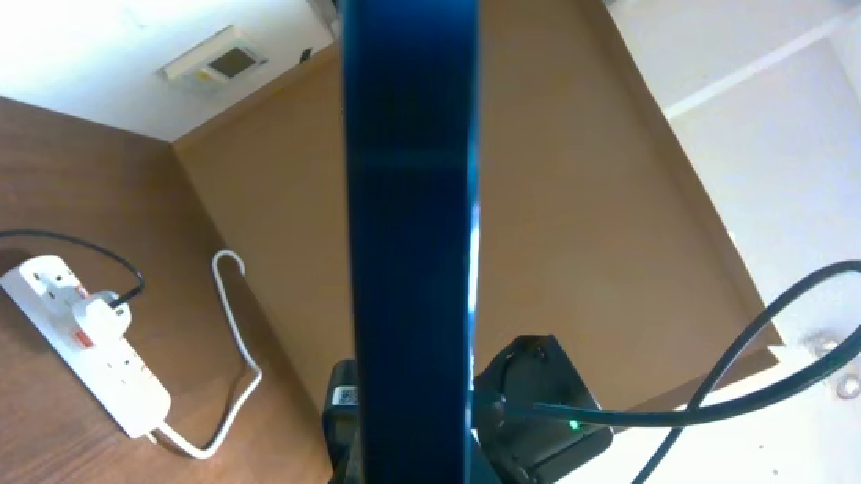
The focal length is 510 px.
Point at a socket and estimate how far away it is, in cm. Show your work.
Location: (44, 288)
Edge pixels: (23, 263), (158, 424)
Size in pixels = sqrt((158 - 23)**2 + (424 - 263)**2) = 210 px
True size ~ 20.5 cm
Depth = focal length * true size / size in pixels = 510 * 20.5 / 210 = 49.8 cm
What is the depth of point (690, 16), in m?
1.710
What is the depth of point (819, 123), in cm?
173.9
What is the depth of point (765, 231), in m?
1.779
